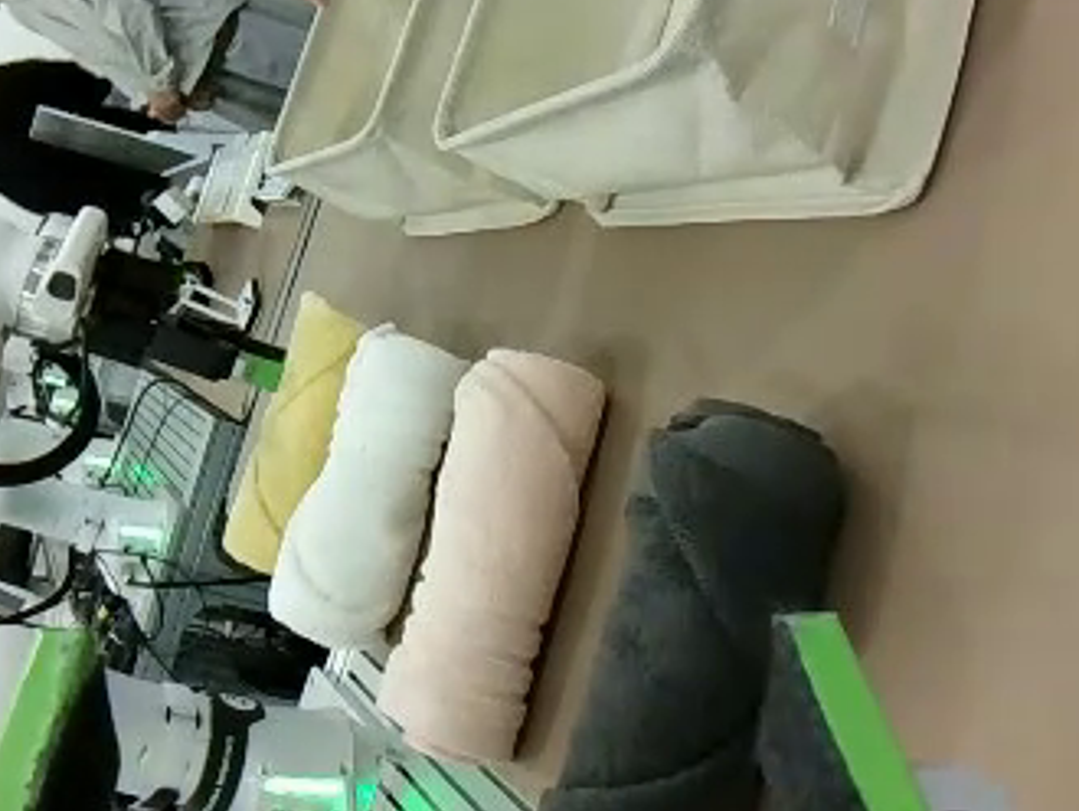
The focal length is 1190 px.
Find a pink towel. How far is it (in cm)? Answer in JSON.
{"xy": [456, 681], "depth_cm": 58.7}
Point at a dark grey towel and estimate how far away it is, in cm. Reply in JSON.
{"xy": [734, 524], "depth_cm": 41.7}
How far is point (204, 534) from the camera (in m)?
2.161
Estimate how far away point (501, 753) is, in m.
0.592
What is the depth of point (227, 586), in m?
2.158
